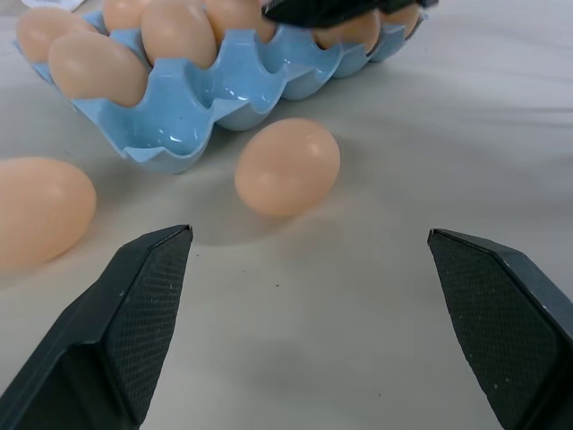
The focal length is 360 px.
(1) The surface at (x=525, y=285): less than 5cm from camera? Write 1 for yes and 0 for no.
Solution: 0
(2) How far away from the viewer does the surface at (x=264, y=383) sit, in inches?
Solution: 4in, roughly.
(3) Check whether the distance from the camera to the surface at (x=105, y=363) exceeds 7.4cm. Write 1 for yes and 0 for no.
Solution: 0
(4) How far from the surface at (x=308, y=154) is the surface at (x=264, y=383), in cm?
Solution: Looks like 8cm.
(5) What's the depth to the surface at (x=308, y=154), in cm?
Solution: It's about 14cm away.
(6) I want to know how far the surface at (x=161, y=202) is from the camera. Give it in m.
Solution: Depth: 0.17m.
